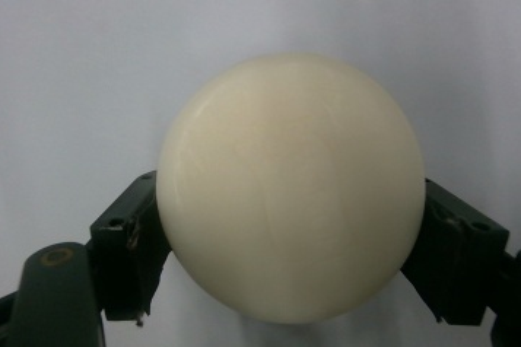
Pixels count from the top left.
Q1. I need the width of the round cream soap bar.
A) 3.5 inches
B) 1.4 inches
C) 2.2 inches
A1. C

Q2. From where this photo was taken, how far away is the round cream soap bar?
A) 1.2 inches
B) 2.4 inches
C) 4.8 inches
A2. B

